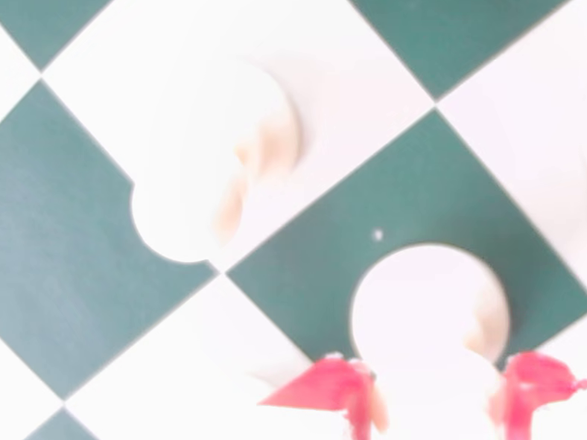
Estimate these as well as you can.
> What depth does the camera see the point at x=371, y=295 at?
11.7 cm
> quick q: the point at x=556, y=269 under 26 cm from the cam? Reply YES or NO.
YES
> distance camera the point at x=569, y=71
10.9 cm
> Judge whether the point at x=527, y=87 lies more than 20 cm away from the camera. Reply YES or NO.
NO
> Tell me how far it is between the point at x=371, y=295 and the point at x=556, y=269.
2.5 cm
> is the point at x=406, y=339 further away than 7 cm from cam
Reply YES or NO.
YES
> What's the camera's distance to the point at x=494, y=12?
10.7 cm
